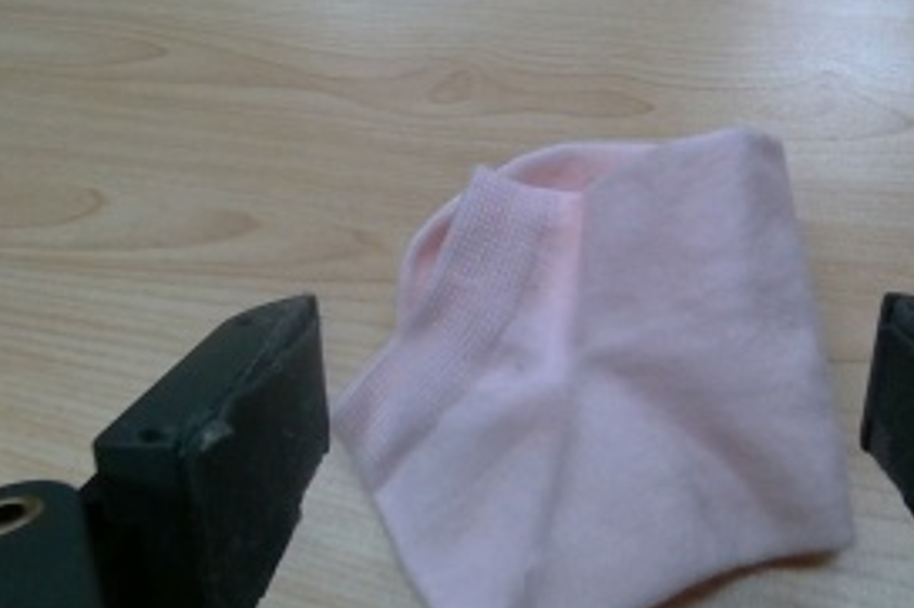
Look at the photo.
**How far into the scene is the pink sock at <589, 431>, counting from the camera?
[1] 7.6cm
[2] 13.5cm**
2

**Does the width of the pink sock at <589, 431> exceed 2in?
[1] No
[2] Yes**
2

